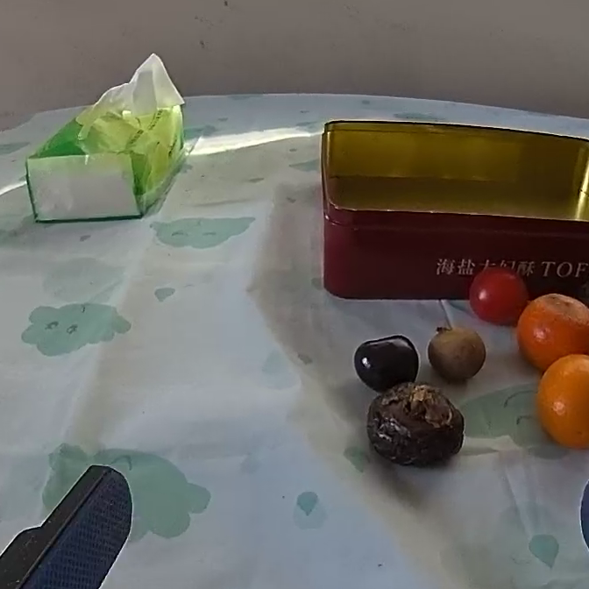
Real-world size, the dark wrinkled fruit at 413,422 vs the green tissue pack: the larger one is the green tissue pack.
In the image, the dark wrinkled fruit at 413,422 is, relative to the green tissue pack, on the right.
the location of the cherry tomato at 495,292 relative to the green tissue pack at 116,157, in camera left/right, up/down, forward/back: 23.9 centimeters right, 9.9 centimeters down and 7.4 centimeters back
versus the green tissue pack, the dark wrinkled fruit at 413,422 in camera depth: closer
The way the dark wrinkled fruit at 413,422 must go, vertically in the frame, to land at the cherry tomato at 495,292 is up.
